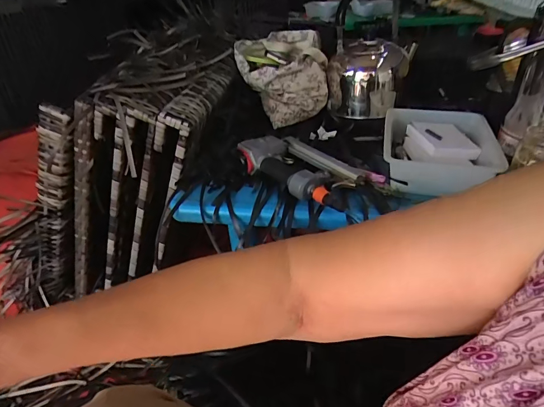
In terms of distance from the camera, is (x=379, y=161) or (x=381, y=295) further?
(x=379, y=161)

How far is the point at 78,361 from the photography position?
244mm

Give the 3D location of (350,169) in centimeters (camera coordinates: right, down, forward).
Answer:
(15.7, -6.8, 74.7)

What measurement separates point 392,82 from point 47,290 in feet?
3.661

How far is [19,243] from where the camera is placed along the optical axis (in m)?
0.940

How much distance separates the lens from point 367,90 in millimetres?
1073

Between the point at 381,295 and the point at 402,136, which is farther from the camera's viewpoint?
the point at 402,136

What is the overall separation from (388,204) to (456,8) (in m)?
2.073

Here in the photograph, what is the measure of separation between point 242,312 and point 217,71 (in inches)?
28.31

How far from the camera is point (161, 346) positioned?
270 mm

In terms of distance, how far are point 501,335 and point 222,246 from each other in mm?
728

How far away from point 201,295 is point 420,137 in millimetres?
674

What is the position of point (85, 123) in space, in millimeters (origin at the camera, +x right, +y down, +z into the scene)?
(-399, -170, 799)

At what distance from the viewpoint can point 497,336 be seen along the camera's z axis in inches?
7.96

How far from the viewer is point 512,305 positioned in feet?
0.659

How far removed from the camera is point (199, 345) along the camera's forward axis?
289 millimetres

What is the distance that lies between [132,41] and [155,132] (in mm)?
380

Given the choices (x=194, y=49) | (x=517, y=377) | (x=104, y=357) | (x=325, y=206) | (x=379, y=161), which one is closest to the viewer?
(x=517, y=377)

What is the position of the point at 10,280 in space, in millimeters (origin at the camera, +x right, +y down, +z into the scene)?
(-701, 208, 1002)

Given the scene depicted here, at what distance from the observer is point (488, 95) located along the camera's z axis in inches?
35.38

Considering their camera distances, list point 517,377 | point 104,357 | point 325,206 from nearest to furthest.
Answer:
point 517,377
point 104,357
point 325,206

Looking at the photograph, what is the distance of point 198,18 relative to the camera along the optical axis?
1.163 meters

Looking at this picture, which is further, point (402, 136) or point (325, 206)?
point (402, 136)
